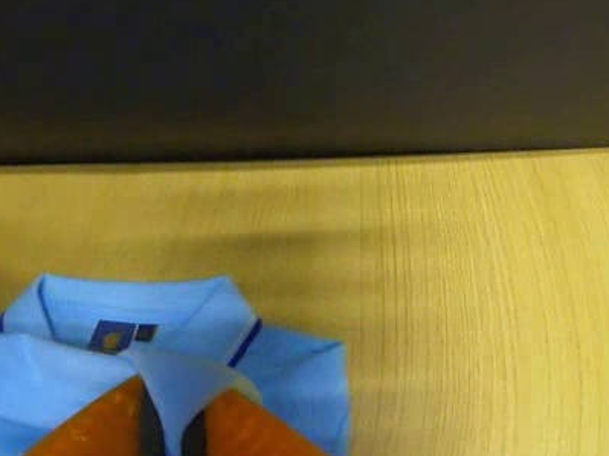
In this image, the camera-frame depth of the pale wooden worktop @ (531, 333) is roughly 27 cm.
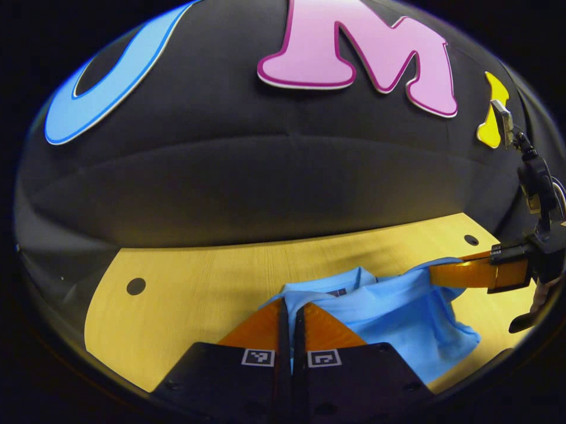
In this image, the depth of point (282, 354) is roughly 6 cm.
